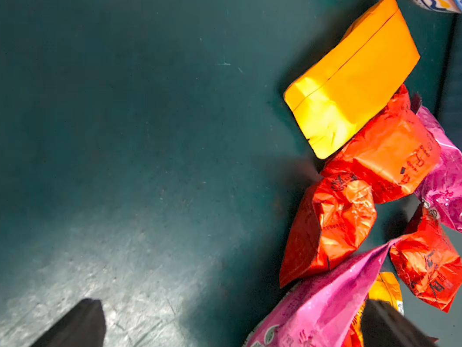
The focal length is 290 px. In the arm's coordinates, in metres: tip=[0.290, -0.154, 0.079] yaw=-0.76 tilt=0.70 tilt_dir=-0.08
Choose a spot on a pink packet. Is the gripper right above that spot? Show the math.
Pink packet: at (452, 190)
Where the gripper would land: (161, 250)
Gap right in the image ≈ 0.228 m
Gap up in the image ≈ 0.015 m
Image right, in the arm's axes = (cos(yaw), sin(yaw)) = (cos(-0.76), sin(-0.76)) = (0.725, -0.689)
Image up, in the arm's axes = (-sin(yaw), cos(yaw)) = (0.689, 0.725)
Move = gap right * image right + gap up * image up = 0.228 * (0.725, -0.689) + 0.015 * (0.689, 0.725) = (0.176, -0.146) m
Target = tip + move = (0.290, -0.154) + (0.176, -0.146) = (0.466, -0.300) m
Length of the move = sqrt(0.176^2 + (-0.146)^2) = 0.229 m
Lined up (within 0.02 m)? 0.229 >= 0.02, so no
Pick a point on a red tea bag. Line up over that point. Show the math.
Red tea bag: at (335, 214)
Where the gripper would land: (161, 250)
Gap right in the image ≈ 0.101 m
Gap up in the image ≈ 0.012 m
Image right, in the arm's axes = (cos(yaw), sin(yaw)) = (cos(-0.76), sin(-0.76)) = (0.725, -0.689)
Image up, in the arm's axes = (-sin(yaw), cos(yaw)) = (0.689, 0.725)
Move = gap right * image right + gap up * image up = 0.101 * (0.725, -0.689) + 0.012 * (0.689, 0.725) = (0.081, -0.061) m
Target = tip + move = (0.290, -0.154) + (0.081, -0.061) = (0.371, -0.215) m
Length of the move = sqrt(0.081^2 + (-0.061)^2) = 0.101 m
Lined up already (within 0.02 m)? 0.101 >= 0.02, so no
